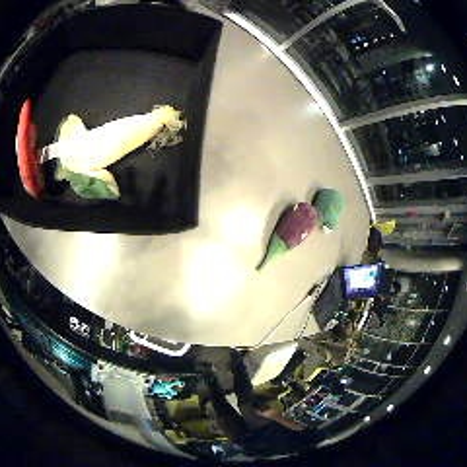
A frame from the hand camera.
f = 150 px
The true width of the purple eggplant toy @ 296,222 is 6.2 centimeters.
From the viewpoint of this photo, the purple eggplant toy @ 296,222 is 32.9 centimeters away.
